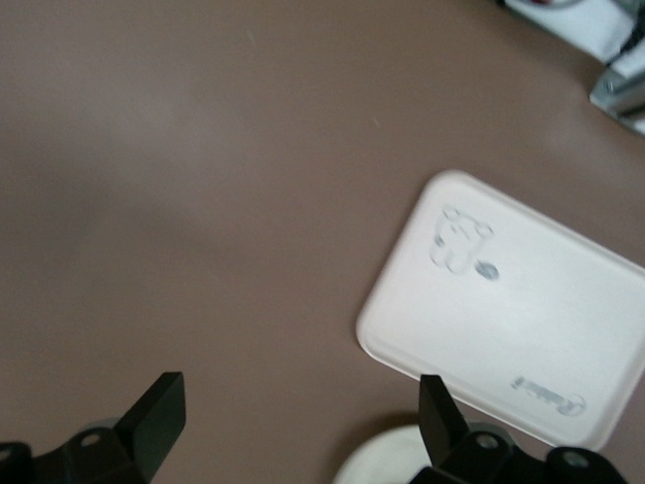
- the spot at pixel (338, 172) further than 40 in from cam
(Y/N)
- N.
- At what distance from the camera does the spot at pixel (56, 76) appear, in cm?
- 42.3 cm.
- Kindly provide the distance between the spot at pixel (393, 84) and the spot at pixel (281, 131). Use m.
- 0.130 m.
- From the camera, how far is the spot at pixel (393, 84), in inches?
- 16.9 in.
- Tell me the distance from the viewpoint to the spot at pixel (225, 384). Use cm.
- 43.4 cm.
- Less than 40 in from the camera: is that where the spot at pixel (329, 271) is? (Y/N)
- Y.
